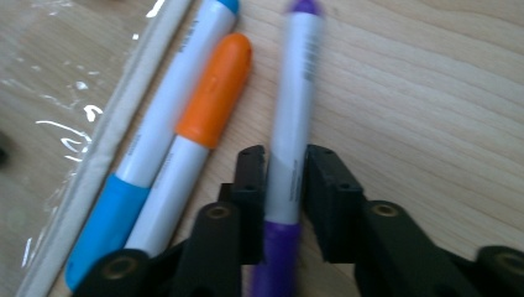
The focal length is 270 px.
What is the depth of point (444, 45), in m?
0.112
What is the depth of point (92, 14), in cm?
12.9
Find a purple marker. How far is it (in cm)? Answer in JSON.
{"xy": [291, 124], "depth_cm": 9.8}
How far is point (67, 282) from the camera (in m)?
0.102
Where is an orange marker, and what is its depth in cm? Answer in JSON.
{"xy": [210, 111], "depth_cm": 10.4}
